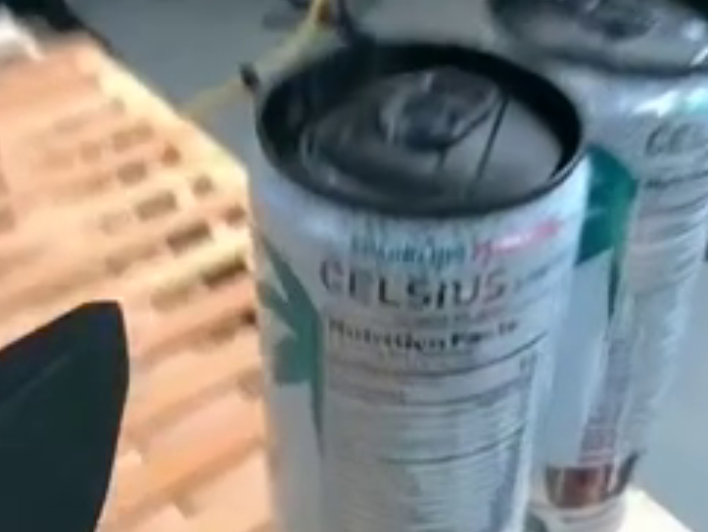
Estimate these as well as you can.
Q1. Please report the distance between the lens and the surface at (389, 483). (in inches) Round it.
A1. Approximately 7 in.

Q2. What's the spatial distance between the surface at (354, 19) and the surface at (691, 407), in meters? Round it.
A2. Straight line: 1.56 m.

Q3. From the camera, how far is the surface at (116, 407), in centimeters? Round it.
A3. Looks like 10 cm.

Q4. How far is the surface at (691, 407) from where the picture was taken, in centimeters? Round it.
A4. 164 cm from the camera.

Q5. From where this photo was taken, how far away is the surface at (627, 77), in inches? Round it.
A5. Around 7 in.

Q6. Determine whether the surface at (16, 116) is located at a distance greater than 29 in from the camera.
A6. No.

